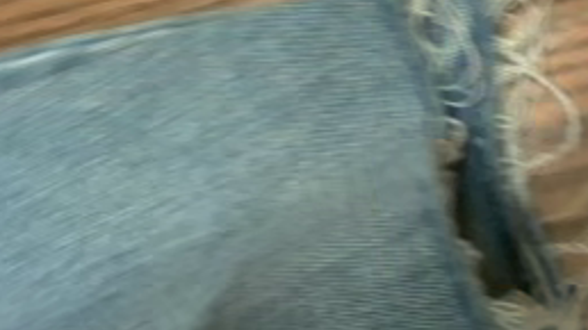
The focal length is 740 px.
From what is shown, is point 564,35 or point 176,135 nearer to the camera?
point 564,35

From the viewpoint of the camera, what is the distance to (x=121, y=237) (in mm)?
171

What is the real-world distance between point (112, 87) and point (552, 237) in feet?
0.334

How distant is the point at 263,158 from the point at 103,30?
1.94 inches

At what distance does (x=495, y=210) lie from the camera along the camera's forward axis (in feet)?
0.479

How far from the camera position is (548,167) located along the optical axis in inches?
5.64

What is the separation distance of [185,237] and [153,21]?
0.162 feet

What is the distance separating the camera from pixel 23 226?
0.585ft

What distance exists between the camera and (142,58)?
171mm

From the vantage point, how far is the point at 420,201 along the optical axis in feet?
0.494

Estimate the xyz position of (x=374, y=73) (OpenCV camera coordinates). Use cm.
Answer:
(1.7, -1.9, 15.4)

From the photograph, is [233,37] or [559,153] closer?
[559,153]

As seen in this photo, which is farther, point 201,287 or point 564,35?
point 201,287

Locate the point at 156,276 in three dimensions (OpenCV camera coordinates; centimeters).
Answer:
(-3.0, 2.4, 16.8)

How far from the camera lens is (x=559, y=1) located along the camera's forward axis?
0.143m

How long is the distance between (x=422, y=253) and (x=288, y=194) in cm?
3.1

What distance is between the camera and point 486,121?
0.482 feet
